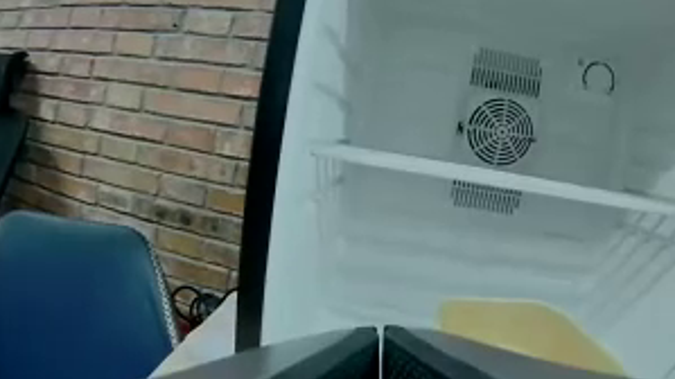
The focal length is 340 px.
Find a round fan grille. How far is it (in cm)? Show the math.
Location: (497, 131)
Endpoints: (485, 103), (514, 161)
Size in pixels = sqrt((514 - 485)^2 + (161 - 103)^2) = 65 px
Physical size: about 8.1 cm
Distance from the camera = focal length * physical size / size in pixels = 340 * 8.1 / 65 = 42.4 cm
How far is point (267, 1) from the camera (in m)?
0.629
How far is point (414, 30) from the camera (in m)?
0.409
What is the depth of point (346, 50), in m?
0.295
